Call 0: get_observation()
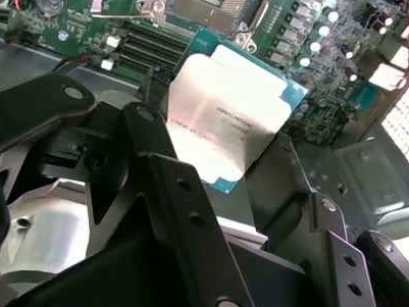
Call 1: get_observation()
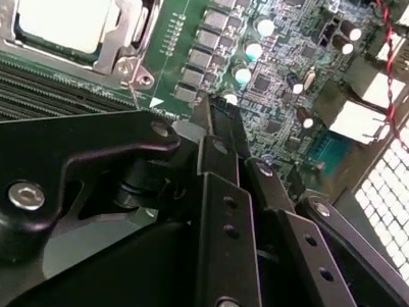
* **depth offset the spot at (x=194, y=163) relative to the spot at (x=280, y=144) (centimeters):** -12
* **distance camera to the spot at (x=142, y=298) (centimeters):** 7
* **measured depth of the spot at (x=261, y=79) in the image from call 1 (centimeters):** 21
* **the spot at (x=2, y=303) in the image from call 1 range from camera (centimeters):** 7
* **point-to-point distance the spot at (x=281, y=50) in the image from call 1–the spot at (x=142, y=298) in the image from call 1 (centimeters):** 16
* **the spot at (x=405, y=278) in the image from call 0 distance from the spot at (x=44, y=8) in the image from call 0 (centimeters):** 30
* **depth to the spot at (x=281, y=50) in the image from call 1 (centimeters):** 21
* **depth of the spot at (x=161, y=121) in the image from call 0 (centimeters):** 12
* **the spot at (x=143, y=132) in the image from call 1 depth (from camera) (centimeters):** 11
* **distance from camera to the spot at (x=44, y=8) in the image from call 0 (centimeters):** 30
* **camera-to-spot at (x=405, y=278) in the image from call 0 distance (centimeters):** 11
